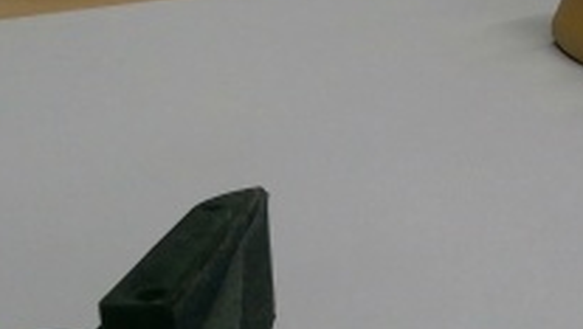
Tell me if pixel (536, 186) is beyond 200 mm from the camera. Yep
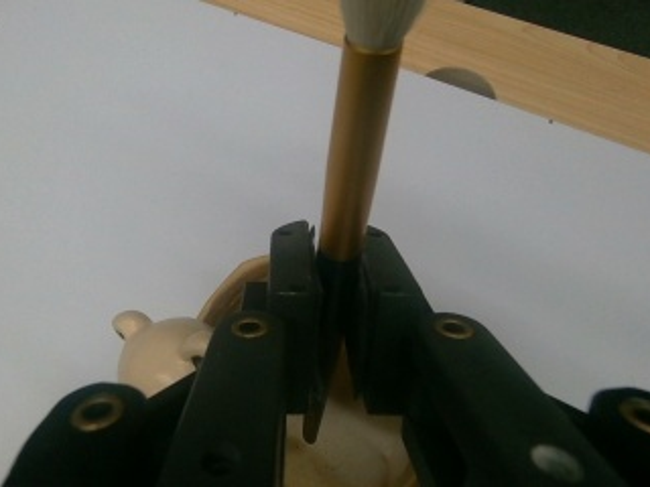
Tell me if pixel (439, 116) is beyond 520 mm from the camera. Nope
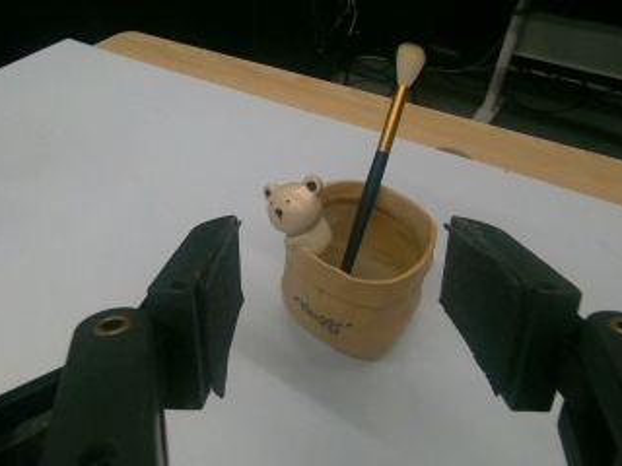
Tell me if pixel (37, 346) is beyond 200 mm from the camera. Yep
